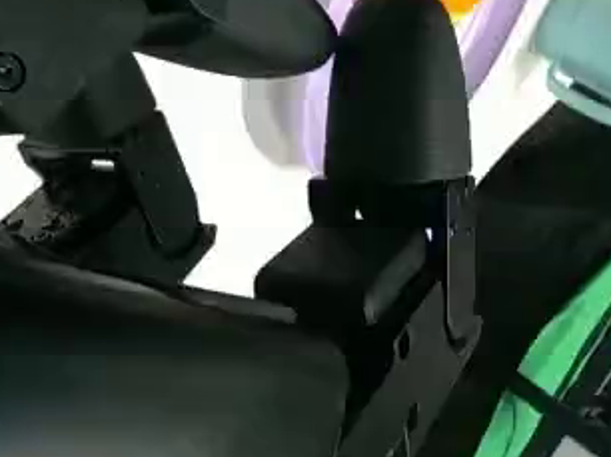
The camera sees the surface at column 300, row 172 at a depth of 372 millimetres.
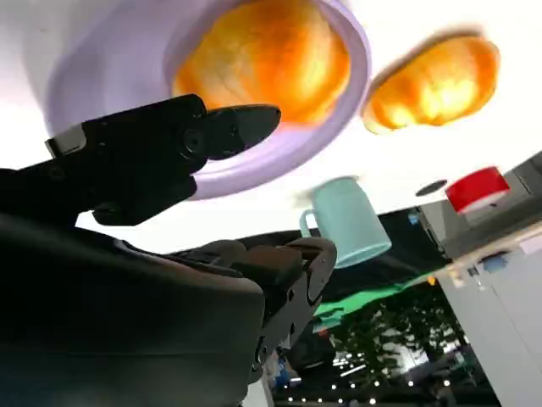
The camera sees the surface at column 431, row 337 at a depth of 3745 millimetres.
